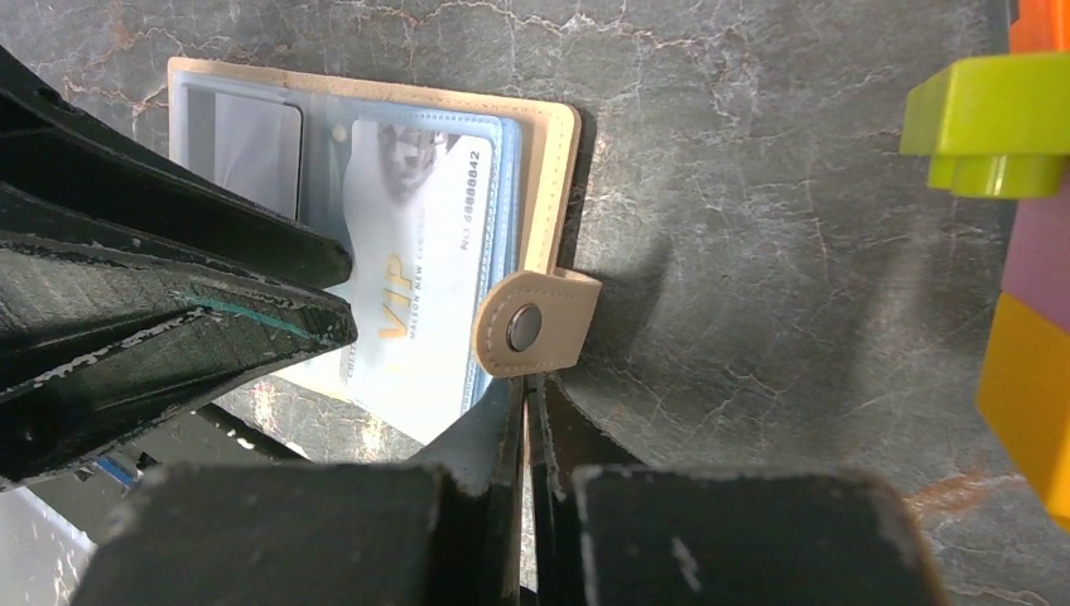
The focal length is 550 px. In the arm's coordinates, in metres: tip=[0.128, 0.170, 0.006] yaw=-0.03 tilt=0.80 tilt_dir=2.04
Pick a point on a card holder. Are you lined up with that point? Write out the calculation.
Card holder: pixel (536, 309)
Going straight down, the gripper lands at: (533, 361)
Error right in the picture ≈ 0.016 m
Error up in the picture ≈ 0.023 m
Picture right, in the arm's axes = (cos(yaw), sin(yaw)) = (cos(-0.03), sin(-0.03)) = (1.000, -0.030)
Picture up, in the arm's axes = (-sin(yaw), cos(yaw)) = (0.030, 1.000)
Move = error right × picture right + error up × picture up = 0.016 × (1.000, -0.030) + 0.023 × (0.030, 1.000) = (0.017, 0.023) m
Goal = tip + move = (0.128, 0.170) + (0.017, 0.023) = (0.145, 0.193) m
Distance to move = √(0.017² + 0.023²) = 0.029 m
Lined up (within 0.02 m)? 0.029 ≥ 0.02, so no
